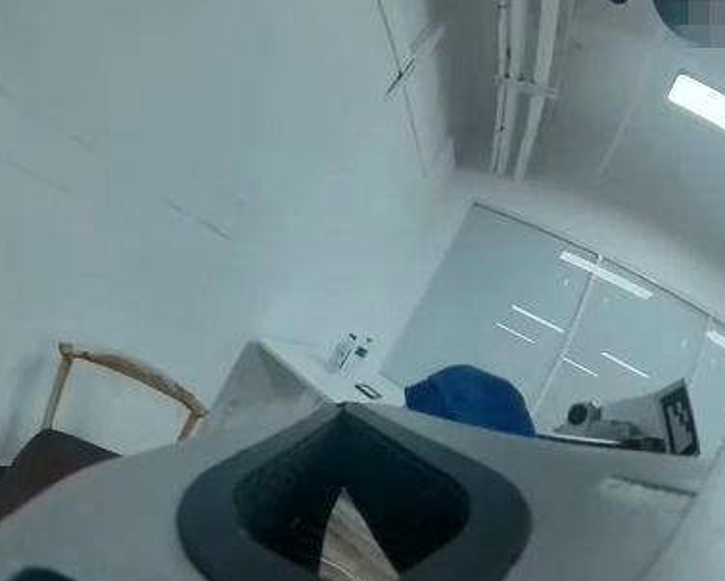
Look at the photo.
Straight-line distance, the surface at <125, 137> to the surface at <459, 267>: 217 cm.
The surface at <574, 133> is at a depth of 196 cm.
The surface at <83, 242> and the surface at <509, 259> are 243 cm apart.
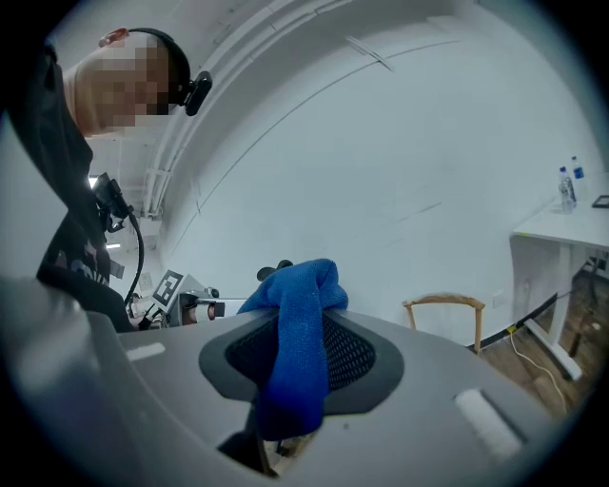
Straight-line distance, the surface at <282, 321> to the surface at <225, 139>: 187 cm.
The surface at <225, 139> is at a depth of 128 cm.
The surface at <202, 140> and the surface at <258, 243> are 176 cm apart.
